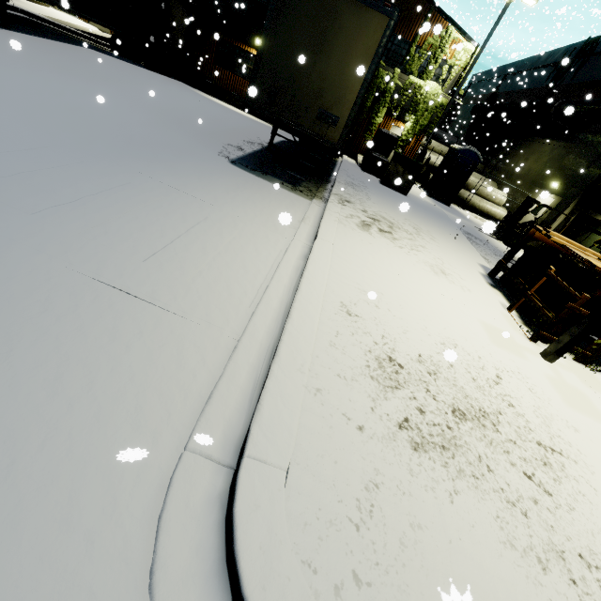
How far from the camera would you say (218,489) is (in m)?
2.05

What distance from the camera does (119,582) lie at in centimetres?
161

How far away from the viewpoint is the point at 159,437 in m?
2.24

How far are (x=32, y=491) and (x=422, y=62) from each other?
24159 mm

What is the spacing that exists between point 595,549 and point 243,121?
53.5 feet

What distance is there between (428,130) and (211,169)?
18.1 metres

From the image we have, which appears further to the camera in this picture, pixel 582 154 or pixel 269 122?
pixel 269 122

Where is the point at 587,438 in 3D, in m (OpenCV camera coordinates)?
(3.73, 1.79, 3.91)

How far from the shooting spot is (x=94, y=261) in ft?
11.1

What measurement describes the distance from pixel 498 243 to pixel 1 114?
1682 centimetres

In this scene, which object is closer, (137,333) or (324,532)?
(324,532)

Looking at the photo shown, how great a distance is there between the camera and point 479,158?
15828 mm

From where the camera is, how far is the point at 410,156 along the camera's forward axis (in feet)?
68.3

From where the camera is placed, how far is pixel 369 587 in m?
1.79

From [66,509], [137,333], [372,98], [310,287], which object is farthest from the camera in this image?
[372,98]

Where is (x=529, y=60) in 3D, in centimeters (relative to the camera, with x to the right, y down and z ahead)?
(1949, -2045, 2561)

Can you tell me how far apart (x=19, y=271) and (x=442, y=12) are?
23537 millimetres

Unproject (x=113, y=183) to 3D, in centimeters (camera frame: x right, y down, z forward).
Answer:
(-304, -190, 487)

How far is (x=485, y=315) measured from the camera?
5.88 meters

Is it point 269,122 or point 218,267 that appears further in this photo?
point 269,122

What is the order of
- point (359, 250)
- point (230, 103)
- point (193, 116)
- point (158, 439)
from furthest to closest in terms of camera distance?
point (230, 103) > point (193, 116) > point (359, 250) > point (158, 439)

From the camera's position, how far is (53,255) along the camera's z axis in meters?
3.20

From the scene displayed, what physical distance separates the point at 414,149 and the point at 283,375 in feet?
73.5
